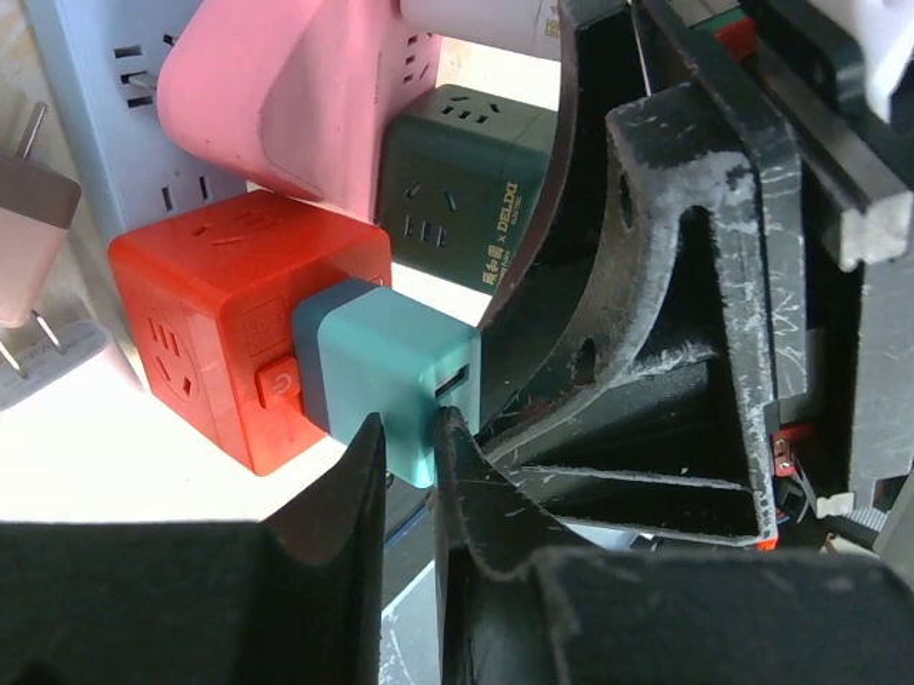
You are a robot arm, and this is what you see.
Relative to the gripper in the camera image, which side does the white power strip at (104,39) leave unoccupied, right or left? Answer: Right
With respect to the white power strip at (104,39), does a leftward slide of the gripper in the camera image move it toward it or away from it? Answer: Toward it
